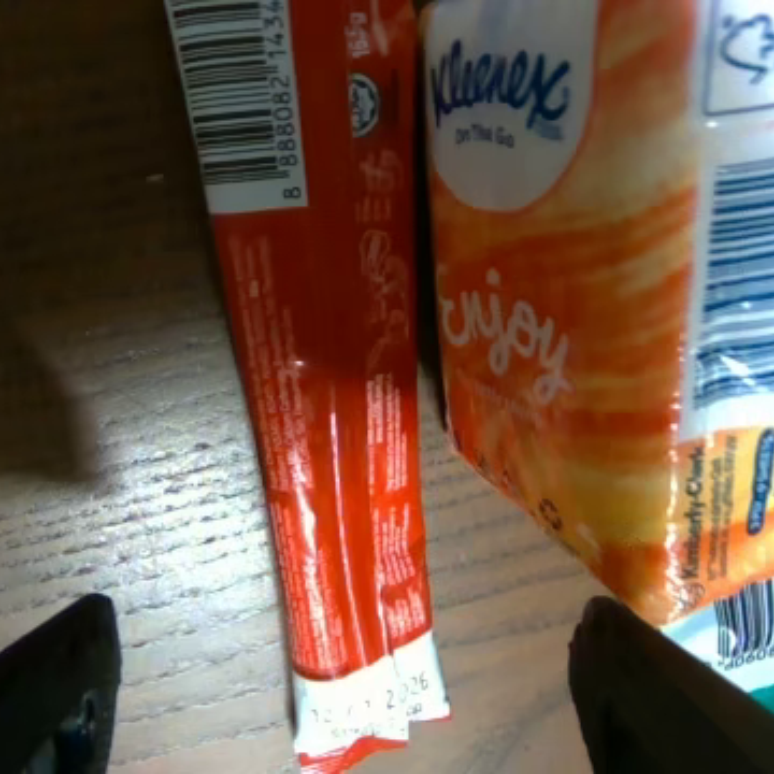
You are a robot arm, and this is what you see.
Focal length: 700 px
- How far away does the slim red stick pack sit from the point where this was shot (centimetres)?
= 8.8
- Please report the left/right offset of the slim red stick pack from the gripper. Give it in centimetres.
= 0.4 to the left
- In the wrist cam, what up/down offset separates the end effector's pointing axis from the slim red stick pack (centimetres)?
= 6.9 up
